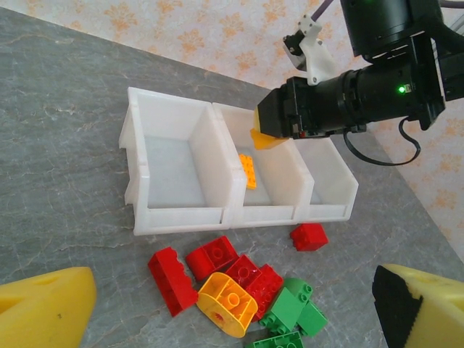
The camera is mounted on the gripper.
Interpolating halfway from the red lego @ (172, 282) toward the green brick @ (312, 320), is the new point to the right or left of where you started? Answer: right
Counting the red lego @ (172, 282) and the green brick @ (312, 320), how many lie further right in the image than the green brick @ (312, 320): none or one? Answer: none
